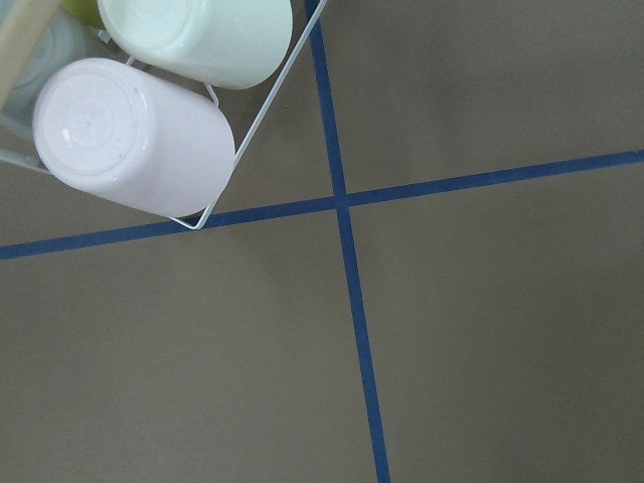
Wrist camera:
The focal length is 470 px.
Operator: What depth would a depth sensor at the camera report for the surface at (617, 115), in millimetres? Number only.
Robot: 365
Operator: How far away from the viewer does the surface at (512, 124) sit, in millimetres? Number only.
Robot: 364
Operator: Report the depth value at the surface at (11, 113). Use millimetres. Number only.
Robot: 215
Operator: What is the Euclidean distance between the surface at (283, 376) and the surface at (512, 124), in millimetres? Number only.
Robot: 265
